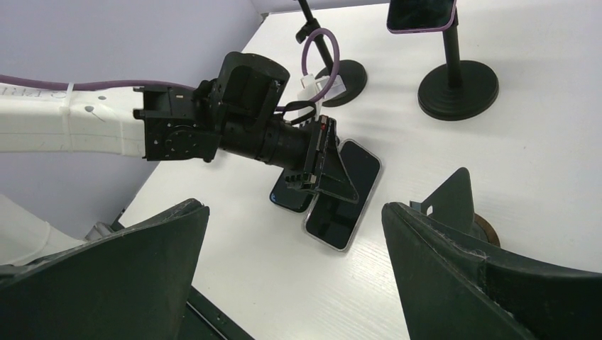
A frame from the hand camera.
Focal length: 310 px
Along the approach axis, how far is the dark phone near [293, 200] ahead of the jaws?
20.0 cm
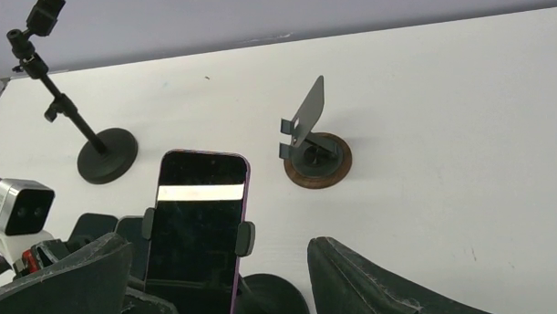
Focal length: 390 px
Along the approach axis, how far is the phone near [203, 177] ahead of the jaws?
11.5 cm
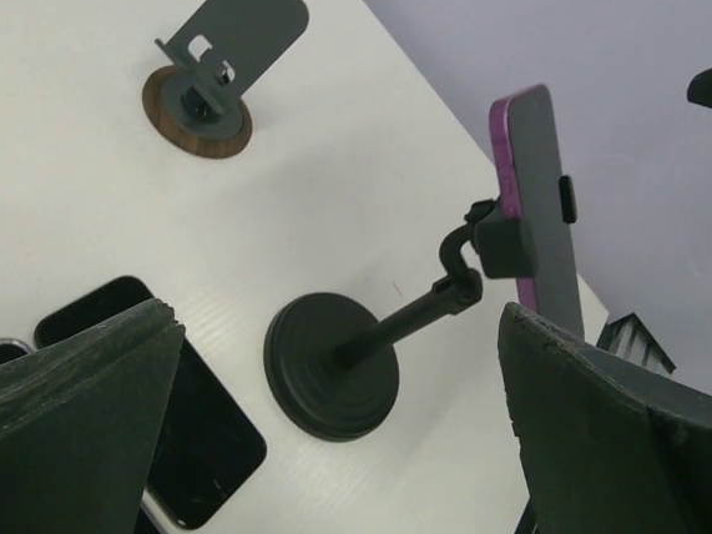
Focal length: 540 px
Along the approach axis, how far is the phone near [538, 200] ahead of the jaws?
8.7 cm
